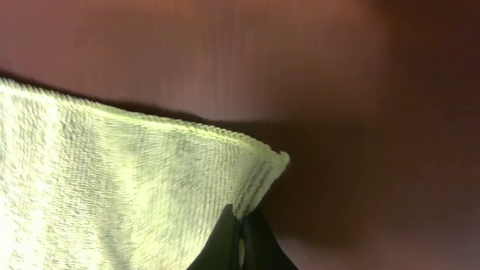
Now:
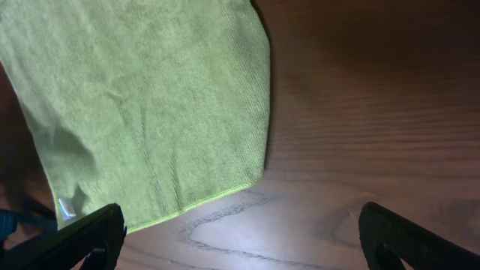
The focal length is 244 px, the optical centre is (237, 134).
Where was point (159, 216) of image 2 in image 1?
out of view
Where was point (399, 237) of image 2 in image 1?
on the gripper
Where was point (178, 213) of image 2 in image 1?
out of view
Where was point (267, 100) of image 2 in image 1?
out of view
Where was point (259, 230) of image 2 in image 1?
out of view
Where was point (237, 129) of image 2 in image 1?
out of view
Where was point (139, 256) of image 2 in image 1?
out of view
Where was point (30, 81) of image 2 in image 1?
out of view
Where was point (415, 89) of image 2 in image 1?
out of view
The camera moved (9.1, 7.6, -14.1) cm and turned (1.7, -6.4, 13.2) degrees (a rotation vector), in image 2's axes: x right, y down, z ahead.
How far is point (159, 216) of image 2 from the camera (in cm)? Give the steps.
Same point in image 1: out of view, so can't triangulate
Estimated depth ≈ 25.5 cm
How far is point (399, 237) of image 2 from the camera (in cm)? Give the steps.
Same point in image 1: it moves with the camera, so can't triangulate
Estimated depth ≈ 7.2 cm
